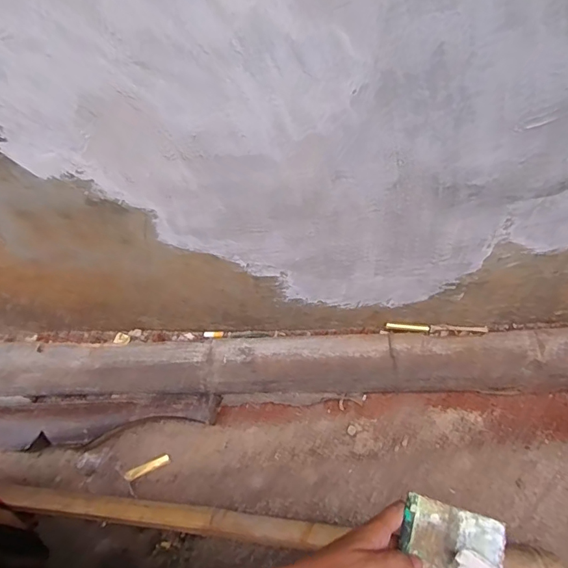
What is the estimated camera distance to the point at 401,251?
474mm

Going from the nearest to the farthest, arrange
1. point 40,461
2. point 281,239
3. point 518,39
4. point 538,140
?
point 518,39 → point 538,140 → point 281,239 → point 40,461

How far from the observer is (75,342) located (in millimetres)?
675

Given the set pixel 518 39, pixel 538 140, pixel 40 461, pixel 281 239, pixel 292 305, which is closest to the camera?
pixel 518 39

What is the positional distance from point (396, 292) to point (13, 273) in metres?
0.436

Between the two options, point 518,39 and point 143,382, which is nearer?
point 518,39

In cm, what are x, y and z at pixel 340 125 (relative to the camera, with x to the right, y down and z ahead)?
(4.0, -11.0, 32.3)

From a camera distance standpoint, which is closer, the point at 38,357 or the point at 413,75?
the point at 413,75

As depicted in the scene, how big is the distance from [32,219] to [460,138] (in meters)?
0.364

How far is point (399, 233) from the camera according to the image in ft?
1.459

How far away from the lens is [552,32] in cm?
25.8

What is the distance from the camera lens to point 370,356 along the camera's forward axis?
614mm

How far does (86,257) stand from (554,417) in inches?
24.63

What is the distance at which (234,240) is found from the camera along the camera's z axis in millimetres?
458

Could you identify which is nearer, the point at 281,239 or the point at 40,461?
the point at 281,239

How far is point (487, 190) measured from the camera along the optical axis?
0.380 m

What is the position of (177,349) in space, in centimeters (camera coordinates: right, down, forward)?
(-14.2, 8.9, 63.5)

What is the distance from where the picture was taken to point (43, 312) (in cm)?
62.6

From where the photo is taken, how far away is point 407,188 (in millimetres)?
382

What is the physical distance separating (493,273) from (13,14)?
1.546ft

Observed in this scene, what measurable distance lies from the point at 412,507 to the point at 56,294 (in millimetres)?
460

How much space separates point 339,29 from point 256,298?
0.355 m

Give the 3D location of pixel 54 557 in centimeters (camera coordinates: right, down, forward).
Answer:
(-28.9, 34.6, 60.7)
